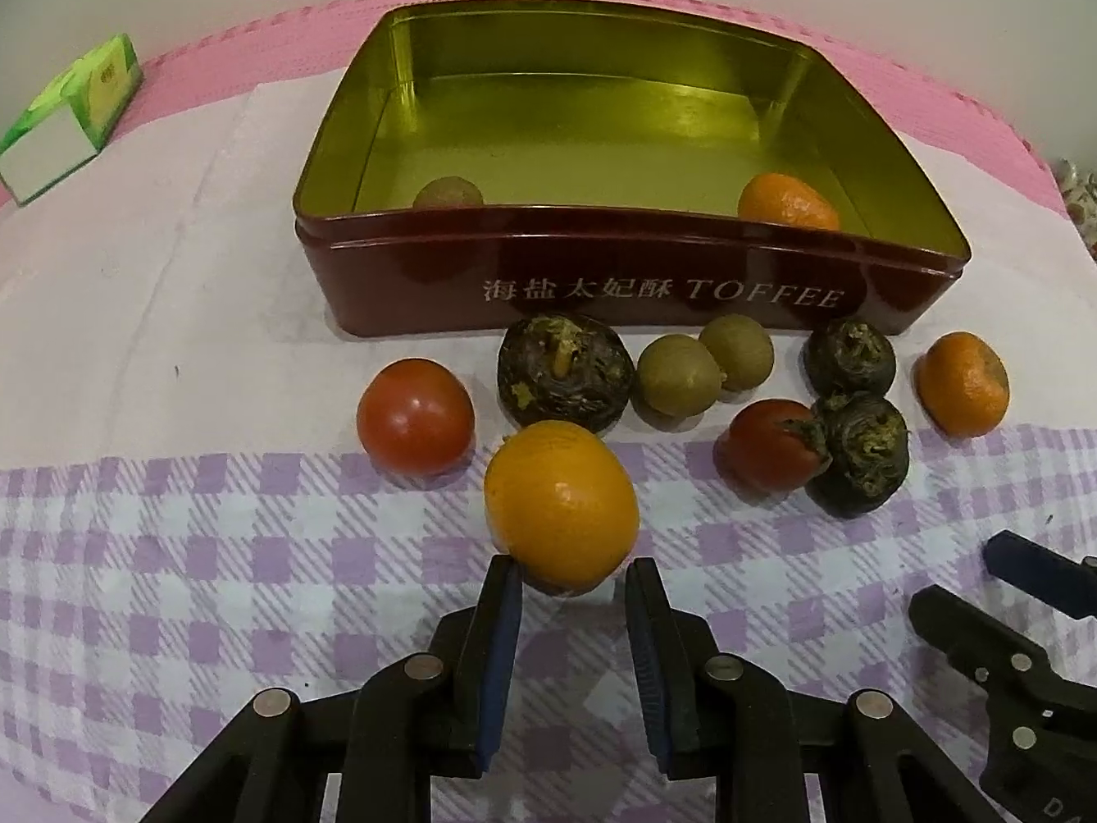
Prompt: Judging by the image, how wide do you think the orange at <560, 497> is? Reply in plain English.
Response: The span of the orange at <560, 497> from edge to edge is 3.9 centimetres.

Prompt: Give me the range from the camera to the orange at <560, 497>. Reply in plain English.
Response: The camera is separated from the orange at <560, 497> by 10.9 centimetres.

